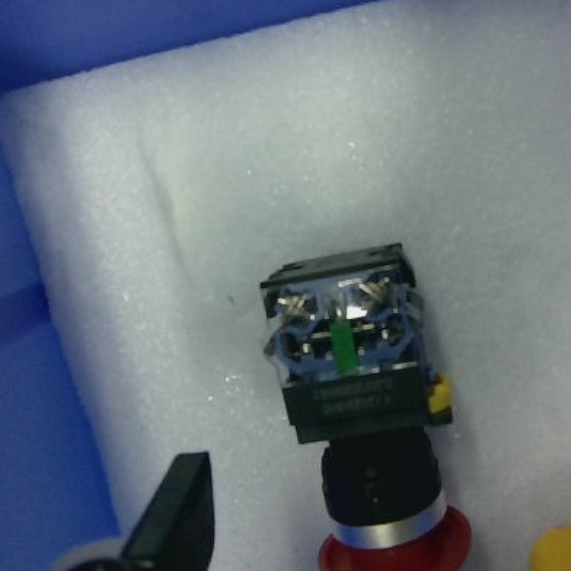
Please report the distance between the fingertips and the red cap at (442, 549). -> Approx. 2.2 centimeters
